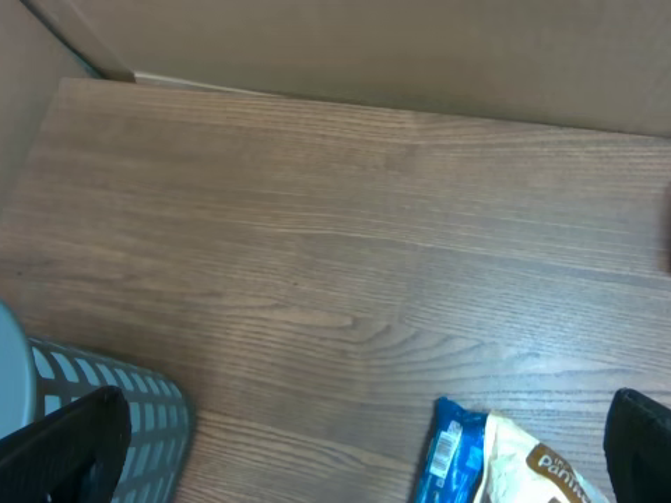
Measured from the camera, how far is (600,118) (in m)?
0.481

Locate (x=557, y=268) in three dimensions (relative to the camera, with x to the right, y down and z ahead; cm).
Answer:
(22.9, 1.8, 45.5)

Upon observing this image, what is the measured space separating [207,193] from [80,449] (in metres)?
0.507

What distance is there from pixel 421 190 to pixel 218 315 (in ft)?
0.867

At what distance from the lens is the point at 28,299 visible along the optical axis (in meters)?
0.558

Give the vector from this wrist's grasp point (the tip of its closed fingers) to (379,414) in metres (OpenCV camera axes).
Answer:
(0.039, 0.126, 0.348)

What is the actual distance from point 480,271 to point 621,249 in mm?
146

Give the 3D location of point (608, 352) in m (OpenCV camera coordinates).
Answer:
(0.265, 0.098, 0.421)

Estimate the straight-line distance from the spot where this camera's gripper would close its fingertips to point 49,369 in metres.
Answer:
0.236

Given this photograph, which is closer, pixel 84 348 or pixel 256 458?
pixel 256 458

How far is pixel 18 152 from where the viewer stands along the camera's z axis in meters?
0.642

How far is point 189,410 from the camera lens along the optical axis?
45.9 cm

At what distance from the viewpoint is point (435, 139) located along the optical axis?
52.6cm

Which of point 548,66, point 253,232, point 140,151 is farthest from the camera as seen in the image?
point 140,151

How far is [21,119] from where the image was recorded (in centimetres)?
64.1

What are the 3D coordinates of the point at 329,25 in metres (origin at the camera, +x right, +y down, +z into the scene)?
(-0.006, -0.236, 0.475)

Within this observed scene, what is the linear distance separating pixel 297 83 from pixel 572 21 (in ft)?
1.058

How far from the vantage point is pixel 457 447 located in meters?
0.396

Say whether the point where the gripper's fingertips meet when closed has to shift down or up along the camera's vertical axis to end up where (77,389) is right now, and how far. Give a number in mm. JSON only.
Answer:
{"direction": "down", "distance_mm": 48}

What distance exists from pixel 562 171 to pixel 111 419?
0.511 metres

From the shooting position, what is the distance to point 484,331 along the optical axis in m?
0.449

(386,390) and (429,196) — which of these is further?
(429,196)

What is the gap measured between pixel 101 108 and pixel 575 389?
2.195 feet

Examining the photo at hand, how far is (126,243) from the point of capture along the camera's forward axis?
557 mm

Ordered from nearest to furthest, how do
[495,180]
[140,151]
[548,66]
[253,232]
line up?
[548,66] < [495,180] < [253,232] < [140,151]

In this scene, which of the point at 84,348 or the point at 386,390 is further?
the point at 84,348

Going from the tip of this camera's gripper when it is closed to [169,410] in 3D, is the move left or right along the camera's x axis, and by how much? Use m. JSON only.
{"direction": "left", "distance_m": 0.150}
